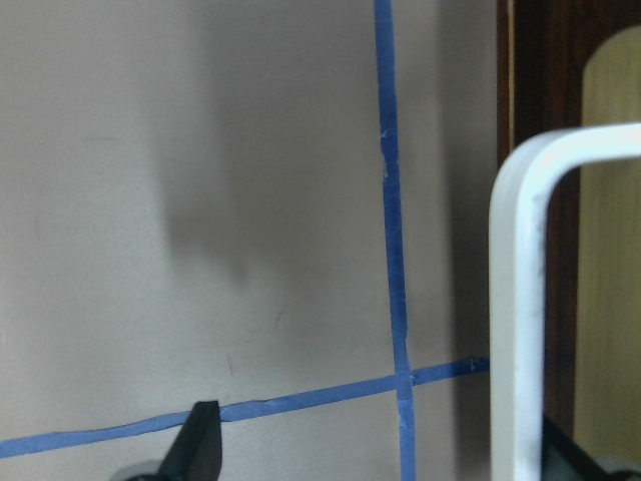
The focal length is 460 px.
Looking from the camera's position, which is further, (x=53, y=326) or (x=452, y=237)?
(x=452, y=237)

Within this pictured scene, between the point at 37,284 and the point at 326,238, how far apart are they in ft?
0.486

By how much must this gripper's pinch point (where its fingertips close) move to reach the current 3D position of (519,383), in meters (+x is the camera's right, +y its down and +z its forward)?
(0.052, -0.011, -0.008)

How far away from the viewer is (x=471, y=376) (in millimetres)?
291

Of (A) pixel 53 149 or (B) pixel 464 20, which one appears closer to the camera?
(A) pixel 53 149

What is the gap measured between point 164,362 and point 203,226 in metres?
0.077

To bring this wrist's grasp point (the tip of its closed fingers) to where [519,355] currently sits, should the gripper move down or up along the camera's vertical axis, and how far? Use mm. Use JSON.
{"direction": "up", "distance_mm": 20}

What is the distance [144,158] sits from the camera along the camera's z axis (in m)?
0.231

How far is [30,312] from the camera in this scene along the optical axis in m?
0.233

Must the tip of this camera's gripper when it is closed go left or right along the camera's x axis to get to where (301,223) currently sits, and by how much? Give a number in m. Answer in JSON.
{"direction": "left", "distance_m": 0.024}

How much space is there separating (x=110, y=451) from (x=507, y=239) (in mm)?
234

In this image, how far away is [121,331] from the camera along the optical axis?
0.244m

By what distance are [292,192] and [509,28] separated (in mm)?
144

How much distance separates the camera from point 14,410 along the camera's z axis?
241 millimetres

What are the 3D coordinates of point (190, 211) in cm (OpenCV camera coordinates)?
(-6.8, -1.6, 24.0)

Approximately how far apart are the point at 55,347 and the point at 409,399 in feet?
0.659

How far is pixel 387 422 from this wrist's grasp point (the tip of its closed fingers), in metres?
0.139

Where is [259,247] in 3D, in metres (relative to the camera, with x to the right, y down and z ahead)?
(-0.034, 0.002, 0.250)

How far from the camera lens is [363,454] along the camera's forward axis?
0.939 ft

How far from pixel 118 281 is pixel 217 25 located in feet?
0.450

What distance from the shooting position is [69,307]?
237 mm

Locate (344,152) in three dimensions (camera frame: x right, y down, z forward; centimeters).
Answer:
(1.1, -4.8, 25.0)

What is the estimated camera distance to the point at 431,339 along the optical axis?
28.1cm

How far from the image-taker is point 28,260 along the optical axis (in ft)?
0.750
